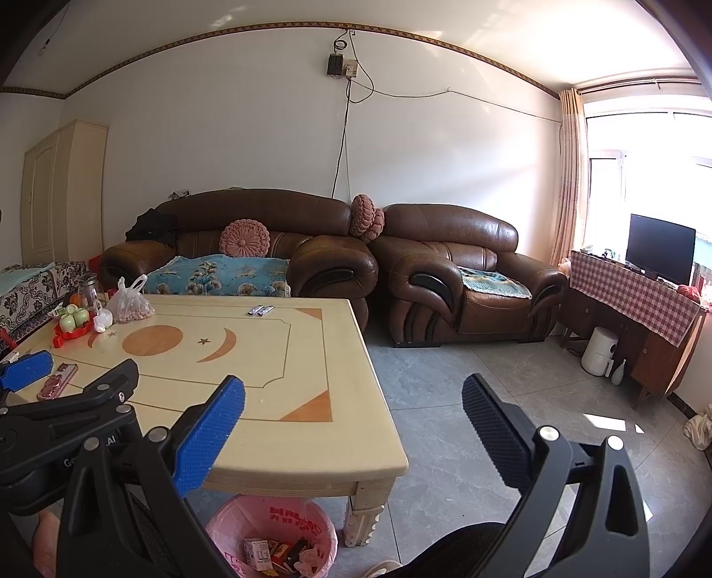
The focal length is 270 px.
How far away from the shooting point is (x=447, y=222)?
207.4 centimetres

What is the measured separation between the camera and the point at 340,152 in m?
2.051

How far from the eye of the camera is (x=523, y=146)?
215.6 cm

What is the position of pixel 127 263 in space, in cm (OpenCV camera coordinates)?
(-142.4, -23.1, 128.7)

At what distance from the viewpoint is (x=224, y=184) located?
1999 millimetres

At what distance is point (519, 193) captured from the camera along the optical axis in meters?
2.319

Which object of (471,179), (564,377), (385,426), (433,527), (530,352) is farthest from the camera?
(471,179)

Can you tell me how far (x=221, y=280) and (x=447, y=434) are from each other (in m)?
1.371

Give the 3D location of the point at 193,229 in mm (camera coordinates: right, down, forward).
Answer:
(-1238, -551, 1827)

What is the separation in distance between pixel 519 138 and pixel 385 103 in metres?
1.490

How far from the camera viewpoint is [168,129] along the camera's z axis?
1.723m

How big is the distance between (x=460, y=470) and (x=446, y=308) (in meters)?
1.009

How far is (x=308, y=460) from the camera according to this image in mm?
383

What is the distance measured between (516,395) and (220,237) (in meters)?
2.134

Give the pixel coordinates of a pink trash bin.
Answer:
(271,531)

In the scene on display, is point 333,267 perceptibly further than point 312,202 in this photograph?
No

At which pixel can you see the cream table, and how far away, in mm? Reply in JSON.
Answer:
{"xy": [276, 400], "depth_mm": 516}

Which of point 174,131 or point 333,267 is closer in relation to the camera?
point 333,267

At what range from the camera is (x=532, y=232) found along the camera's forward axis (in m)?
2.463
